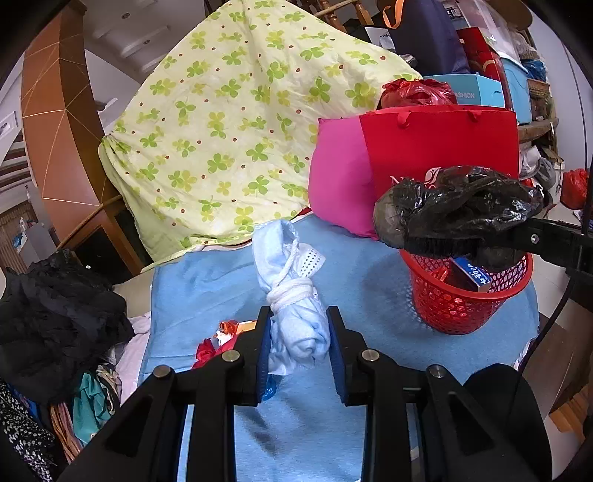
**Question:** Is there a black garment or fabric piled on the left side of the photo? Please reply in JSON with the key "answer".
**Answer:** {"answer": "yes"}

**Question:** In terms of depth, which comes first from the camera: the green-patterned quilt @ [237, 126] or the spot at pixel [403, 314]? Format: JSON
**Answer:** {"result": "spot at pixel [403, 314]"}

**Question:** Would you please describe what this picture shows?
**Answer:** A black two-fingered gripper reaches over a blue-covered surface in a cluttered room, with a bundled light blue item in front of it and bags, clothes and a basket around it.

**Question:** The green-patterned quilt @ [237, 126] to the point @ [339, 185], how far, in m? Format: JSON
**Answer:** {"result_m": 0.657}

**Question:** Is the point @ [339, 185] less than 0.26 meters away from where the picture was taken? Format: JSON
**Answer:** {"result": false}

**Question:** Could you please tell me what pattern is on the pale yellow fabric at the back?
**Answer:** It has a pattern of green clover-like leaves.

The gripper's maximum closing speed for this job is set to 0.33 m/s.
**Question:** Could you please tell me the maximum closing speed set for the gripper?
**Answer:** The maximum closing speed is set to 0.33 m/s.

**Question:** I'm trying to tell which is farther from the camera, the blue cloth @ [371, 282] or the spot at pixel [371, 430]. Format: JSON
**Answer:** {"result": "blue cloth @ [371, 282]"}

